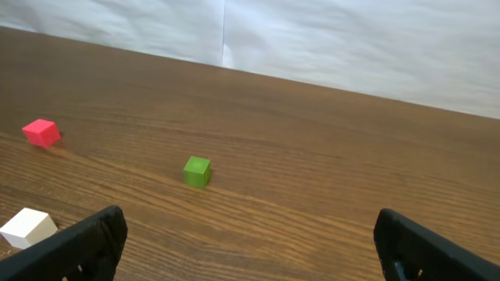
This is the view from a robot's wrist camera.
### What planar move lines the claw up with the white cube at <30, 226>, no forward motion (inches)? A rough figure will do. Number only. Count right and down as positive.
-8, +4

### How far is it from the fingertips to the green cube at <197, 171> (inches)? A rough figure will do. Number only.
9

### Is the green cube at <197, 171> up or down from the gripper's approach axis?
down

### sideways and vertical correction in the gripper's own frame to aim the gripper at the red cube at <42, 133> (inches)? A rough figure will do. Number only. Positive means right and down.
-11, +3

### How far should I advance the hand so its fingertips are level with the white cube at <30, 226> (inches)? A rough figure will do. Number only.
4

